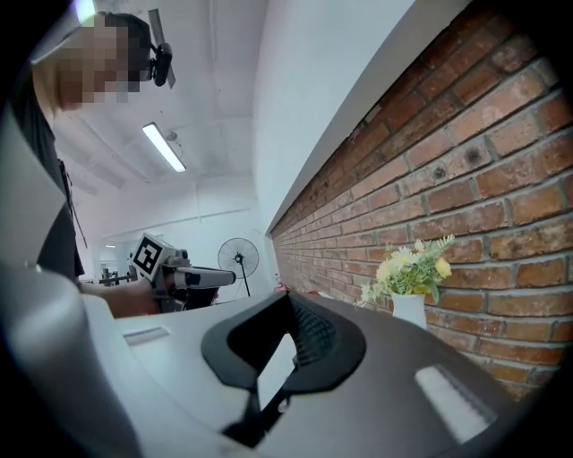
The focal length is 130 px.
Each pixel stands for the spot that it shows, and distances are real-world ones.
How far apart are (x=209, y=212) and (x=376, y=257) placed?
331.5 cm

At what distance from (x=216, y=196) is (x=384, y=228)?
3389 millimetres

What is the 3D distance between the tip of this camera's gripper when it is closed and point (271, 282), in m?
3.134

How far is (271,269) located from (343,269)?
100.84 inches

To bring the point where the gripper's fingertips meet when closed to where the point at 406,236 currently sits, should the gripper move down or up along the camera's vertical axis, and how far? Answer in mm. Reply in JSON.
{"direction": "up", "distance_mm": 24}

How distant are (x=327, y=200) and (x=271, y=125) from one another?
0.725 metres

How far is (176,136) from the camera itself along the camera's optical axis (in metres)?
1.399

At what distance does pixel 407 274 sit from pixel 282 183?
0.819m

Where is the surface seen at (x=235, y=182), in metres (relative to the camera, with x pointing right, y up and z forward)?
(-1.323, 1.061, 3.118)

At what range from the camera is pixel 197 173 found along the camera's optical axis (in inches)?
108.63

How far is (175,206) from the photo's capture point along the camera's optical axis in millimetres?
2741

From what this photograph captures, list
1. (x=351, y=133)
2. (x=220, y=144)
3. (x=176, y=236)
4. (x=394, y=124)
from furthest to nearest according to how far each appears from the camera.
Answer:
1. (x=176, y=236)
2. (x=220, y=144)
3. (x=351, y=133)
4. (x=394, y=124)

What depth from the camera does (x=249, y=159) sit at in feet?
9.118

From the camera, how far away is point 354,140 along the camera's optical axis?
400mm

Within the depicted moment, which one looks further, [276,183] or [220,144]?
[220,144]

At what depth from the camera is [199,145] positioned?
6.485 ft

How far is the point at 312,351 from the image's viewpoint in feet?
0.219

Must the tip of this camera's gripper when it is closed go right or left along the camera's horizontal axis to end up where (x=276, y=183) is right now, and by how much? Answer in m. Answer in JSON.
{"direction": "left", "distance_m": 0.092}

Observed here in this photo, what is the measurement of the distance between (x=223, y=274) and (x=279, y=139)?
2.671ft

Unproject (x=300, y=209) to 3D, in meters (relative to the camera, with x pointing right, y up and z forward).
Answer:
(0.090, 0.125, 1.035)

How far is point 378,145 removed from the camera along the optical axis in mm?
323

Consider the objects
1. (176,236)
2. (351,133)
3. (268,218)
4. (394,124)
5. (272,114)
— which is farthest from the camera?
(176,236)

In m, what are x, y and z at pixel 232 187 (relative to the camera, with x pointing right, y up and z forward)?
(-1.375, 0.941, 3.089)

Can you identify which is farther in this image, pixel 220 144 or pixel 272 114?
pixel 220 144

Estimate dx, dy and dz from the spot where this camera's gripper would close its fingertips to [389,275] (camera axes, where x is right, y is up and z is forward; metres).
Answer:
(0.189, -0.038, 0.098)

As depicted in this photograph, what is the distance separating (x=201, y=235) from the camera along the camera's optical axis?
9.165 ft
